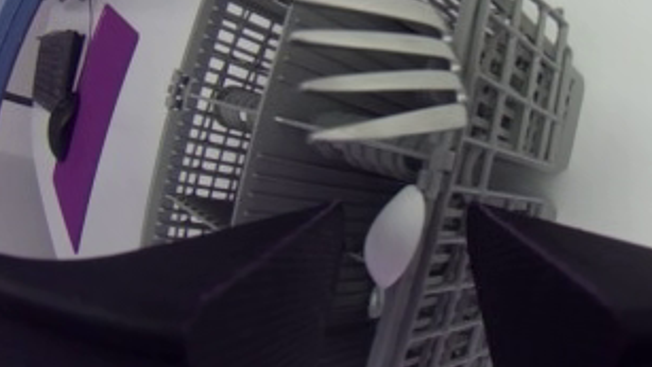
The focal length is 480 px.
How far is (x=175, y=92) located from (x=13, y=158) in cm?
289.4

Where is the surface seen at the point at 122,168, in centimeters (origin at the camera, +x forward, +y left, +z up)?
(56.6, 25.5, 0.8)

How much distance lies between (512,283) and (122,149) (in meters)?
0.578

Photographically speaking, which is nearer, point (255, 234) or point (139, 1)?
point (255, 234)

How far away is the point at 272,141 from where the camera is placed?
17.9cm

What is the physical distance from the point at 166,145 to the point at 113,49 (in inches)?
20.94

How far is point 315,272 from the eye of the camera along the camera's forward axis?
89 mm

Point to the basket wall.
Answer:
(493, 92)

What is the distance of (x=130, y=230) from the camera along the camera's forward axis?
20.76 inches

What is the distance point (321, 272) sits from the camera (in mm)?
92

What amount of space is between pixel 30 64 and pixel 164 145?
2.697 m

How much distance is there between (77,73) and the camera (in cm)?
81.3

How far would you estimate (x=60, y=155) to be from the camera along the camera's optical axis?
2.494 ft

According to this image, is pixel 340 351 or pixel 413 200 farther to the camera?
pixel 340 351

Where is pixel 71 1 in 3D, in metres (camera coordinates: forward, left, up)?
(1.025, 0.656, 0.409)

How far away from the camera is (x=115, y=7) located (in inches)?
27.79

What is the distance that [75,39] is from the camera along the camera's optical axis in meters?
0.802

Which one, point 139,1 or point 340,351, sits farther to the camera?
point 139,1

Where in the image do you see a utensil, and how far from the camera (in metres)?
(396, 249), 0.122 metres
